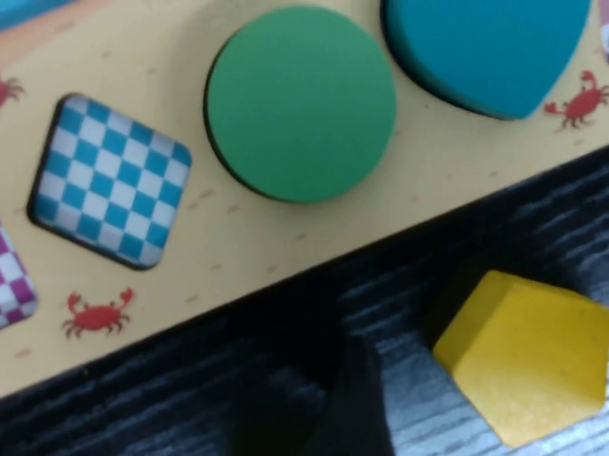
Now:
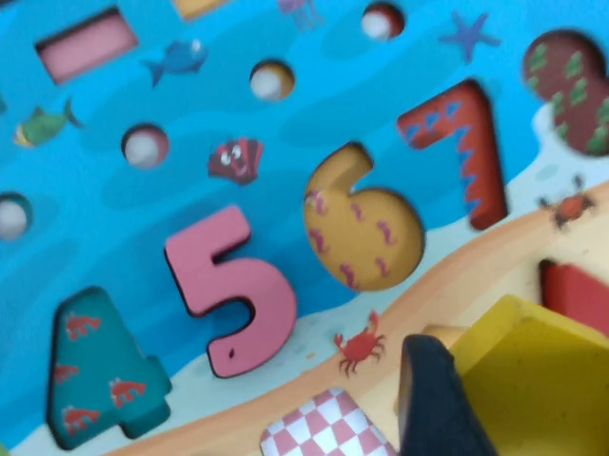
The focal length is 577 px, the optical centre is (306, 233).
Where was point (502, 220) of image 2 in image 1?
out of view
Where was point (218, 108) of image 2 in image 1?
out of view
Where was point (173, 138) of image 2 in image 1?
out of view
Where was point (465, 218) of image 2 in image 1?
out of view
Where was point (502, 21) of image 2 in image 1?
out of view
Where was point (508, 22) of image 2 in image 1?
out of view
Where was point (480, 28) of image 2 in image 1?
out of view
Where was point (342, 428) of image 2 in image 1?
out of view
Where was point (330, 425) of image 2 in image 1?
out of view
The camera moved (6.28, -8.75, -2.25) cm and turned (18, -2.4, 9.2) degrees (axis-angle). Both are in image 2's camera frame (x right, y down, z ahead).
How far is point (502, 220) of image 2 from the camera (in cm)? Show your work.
In image 1: out of view, so can't triangulate
Depth ≈ 16.0 cm
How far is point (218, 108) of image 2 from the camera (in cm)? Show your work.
In image 1: out of view, so can't triangulate
Depth ≈ 15.8 cm
